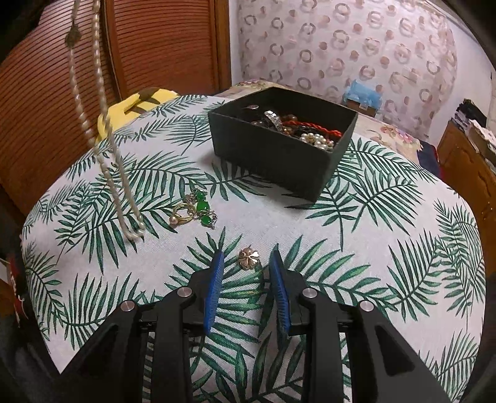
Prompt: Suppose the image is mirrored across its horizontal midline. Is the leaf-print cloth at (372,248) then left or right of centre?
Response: Right.

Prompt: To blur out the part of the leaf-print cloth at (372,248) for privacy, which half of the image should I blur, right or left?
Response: Right.

